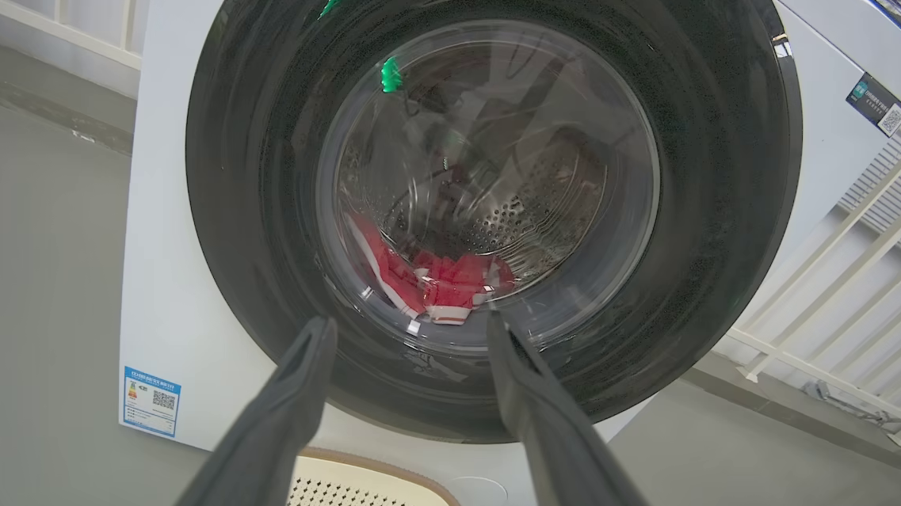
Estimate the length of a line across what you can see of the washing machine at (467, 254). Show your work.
Real span ≈ 51.8 cm
Opposite edges: (125, 254), (775, 254)
Span in pixels = 775 − 125 = 650 px
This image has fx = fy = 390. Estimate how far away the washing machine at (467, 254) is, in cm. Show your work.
Distance from the camera = focal length × real span ÷ span in pixels = 390 × 51.8 ÷ 650 = 31.1 cm
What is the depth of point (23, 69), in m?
0.844
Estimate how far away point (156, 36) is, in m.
0.240
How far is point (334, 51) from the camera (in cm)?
24.3
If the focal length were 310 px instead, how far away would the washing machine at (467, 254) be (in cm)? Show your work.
Distance from the camera = focal length × real span ÷ span in pixels = 310 × 51.8 ÷ 650 = 24.7 cm
